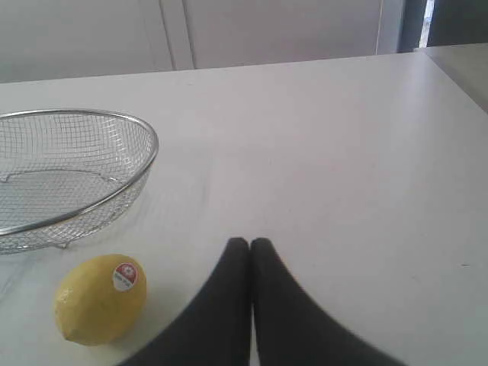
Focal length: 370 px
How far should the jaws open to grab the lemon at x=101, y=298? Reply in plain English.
I'd estimate 6.0cm.
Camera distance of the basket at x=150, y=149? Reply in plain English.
Around 37.0cm.
